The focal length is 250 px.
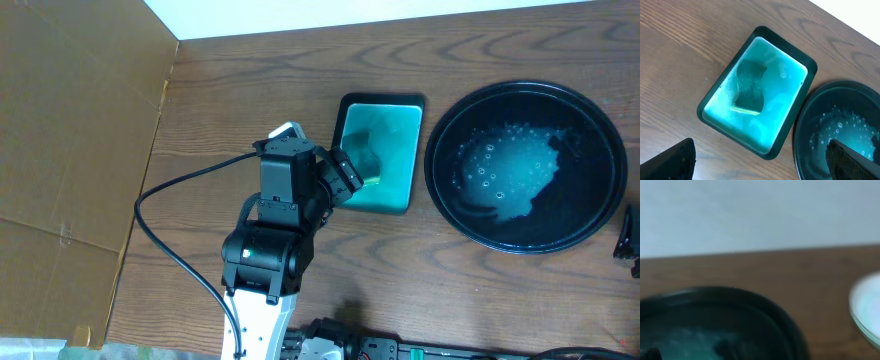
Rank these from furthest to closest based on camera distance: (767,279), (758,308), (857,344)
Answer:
(767,279) > (758,308) > (857,344)

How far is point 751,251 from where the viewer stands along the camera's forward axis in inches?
24.77

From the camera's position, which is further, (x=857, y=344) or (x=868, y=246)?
(x=868, y=246)

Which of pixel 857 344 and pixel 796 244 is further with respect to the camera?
pixel 796 244

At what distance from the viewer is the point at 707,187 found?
570 mm

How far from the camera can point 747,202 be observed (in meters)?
0.574

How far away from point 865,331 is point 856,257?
0.836 feet

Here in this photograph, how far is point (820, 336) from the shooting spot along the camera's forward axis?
1.102 feet

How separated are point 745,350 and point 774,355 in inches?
1.61

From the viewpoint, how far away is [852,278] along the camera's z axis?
1.509ft

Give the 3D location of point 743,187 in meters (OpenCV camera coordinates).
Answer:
(-0.036, -0.182, 0.559)

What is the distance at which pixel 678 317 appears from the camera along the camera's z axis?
42.0 centimetres

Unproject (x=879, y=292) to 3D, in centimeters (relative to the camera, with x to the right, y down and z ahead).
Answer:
(19.0, 3.6, 37.9)

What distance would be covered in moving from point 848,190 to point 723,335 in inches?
15.91

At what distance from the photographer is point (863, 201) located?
0.541m

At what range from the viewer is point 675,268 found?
1.974 ft

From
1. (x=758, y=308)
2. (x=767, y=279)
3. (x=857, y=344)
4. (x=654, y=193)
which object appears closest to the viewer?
(x=857, y=344)

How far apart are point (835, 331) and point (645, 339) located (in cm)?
27.8

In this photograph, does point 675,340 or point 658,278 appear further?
point 658,278

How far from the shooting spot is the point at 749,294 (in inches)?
16.67

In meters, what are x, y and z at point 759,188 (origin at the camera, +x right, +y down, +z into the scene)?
(0.000, -0.179, 0.556)

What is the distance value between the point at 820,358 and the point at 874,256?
31.4cm

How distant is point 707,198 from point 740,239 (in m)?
0.121
